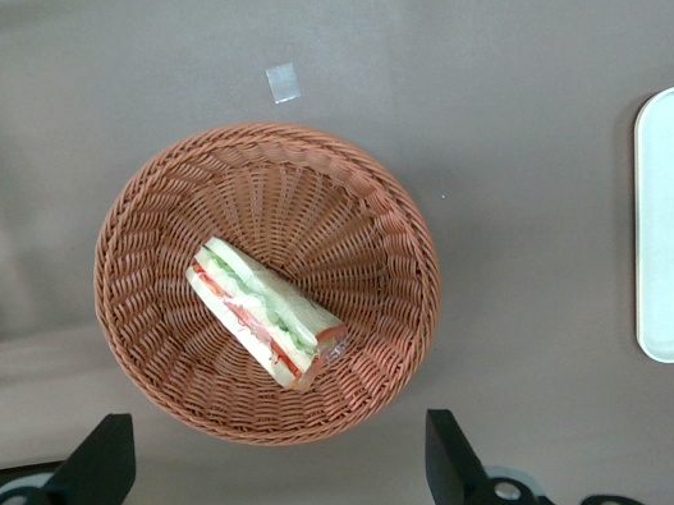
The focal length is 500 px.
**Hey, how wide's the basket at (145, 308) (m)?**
0.299 m

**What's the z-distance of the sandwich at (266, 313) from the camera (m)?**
0.387 m

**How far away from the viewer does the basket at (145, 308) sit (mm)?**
469 mm

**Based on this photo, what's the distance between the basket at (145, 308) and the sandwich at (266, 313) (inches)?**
5.8 in

